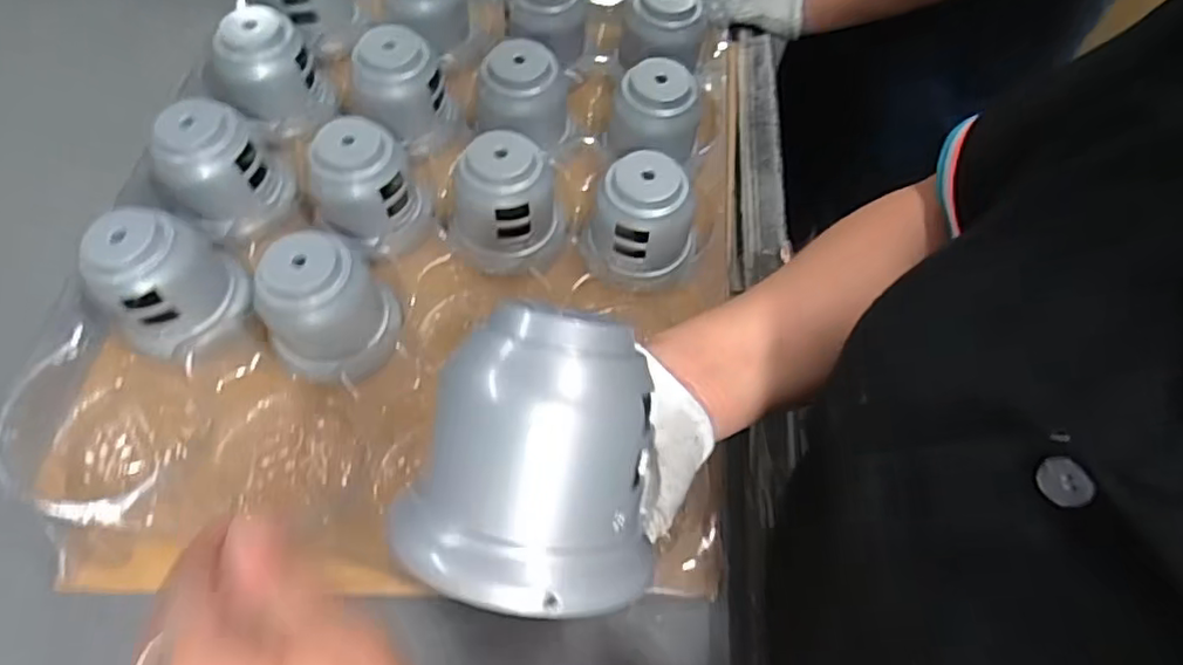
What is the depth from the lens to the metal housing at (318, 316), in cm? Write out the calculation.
Edges: (327, 232), (327, 382)
Physical size across the view ~ 10.0 cm
Size in pixels = 382 - 232 = 150 px
Focal length ~ 710 px
Depth = focal length * physical size / size in pixels = 710 * 10.0 / 150 = 47.3 cm
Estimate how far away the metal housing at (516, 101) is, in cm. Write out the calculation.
Edges: (539, 42), (539, 145)
Physical size across the view ~ 8.3 cm
Size in pixels = 145 - 42 = 103 px
Depth = focal length * physical size / size in pixels = 710 * 8.3 / 103 = 57.2 cm
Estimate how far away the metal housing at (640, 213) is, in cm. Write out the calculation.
Edges: (640, 149), (640, 278)
Physical size across the view ~ 9.5 cm
Size in pixels = 278 - 149 = 129 px
Depth = focal length * physical size / size in pixels = 710 * 9.5 / 129 = 52.3 cm
